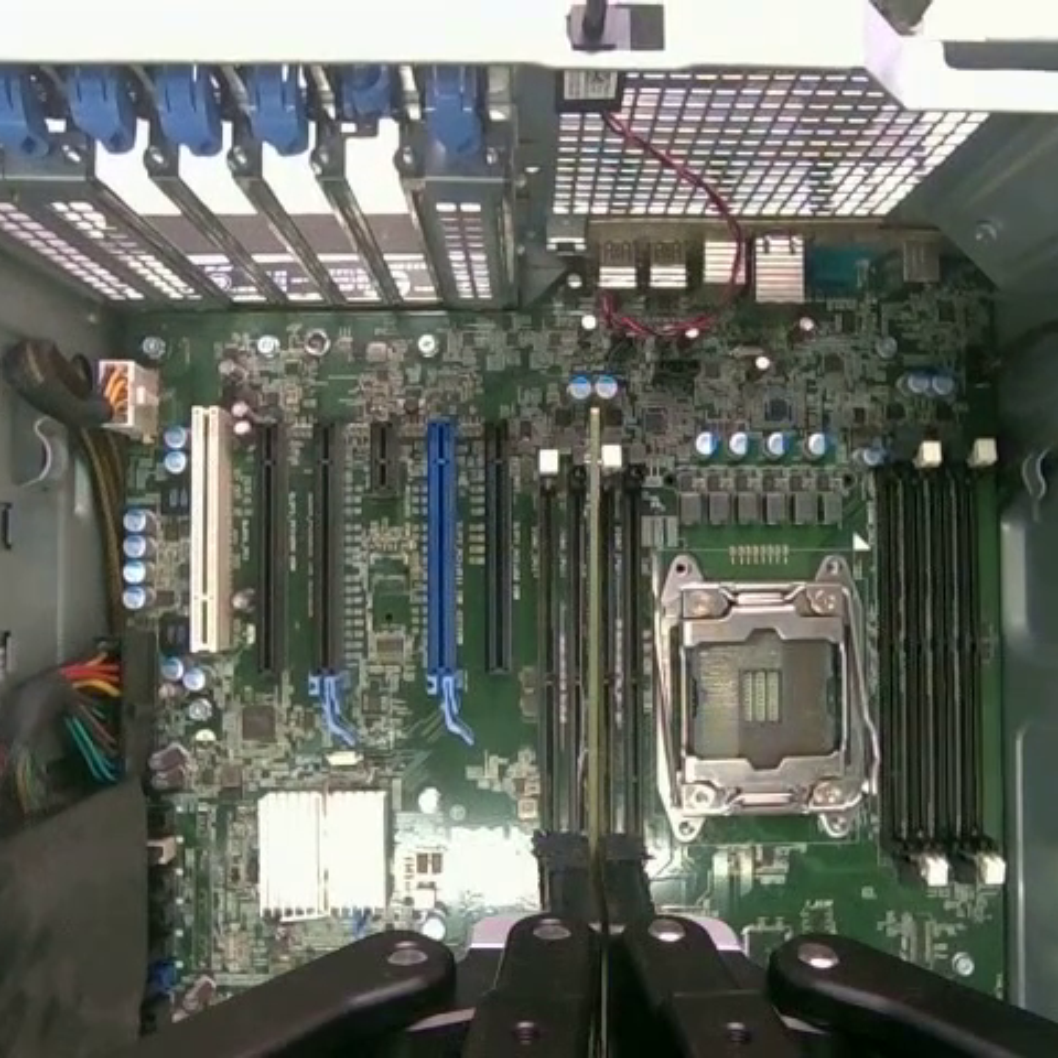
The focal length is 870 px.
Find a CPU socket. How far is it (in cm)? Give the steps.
Position in the image: (768, 732)
Edges: (764, 583), (768, 812)
Size in pixels = sqrt((768 - 764)**2 + (812 - 583)**2) = 229 px
Actual size ~ 8.3 cm
Depth = focal length * actual size / size in pixels = 870 * 8.3 / 229 = 31.5 cm
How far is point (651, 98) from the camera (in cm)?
21.2
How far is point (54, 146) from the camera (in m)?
0.208
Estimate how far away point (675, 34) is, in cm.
17.2
